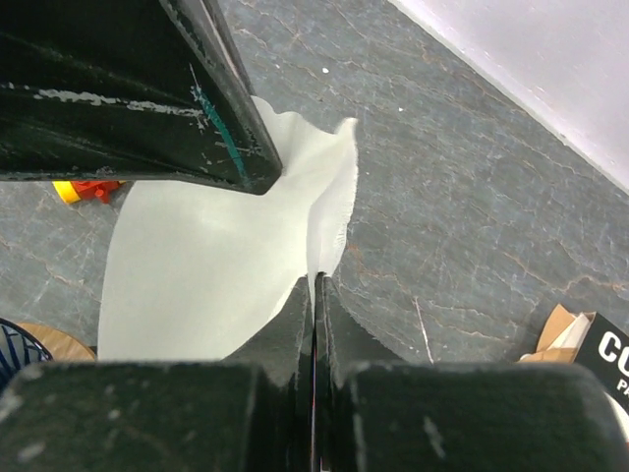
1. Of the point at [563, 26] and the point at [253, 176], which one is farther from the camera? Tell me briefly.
The point at [563, 26], it's more distant.
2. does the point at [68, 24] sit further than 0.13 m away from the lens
nope
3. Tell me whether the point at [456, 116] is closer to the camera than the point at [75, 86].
nope
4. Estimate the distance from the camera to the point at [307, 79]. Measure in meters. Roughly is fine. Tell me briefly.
Roughly 0.48 m.
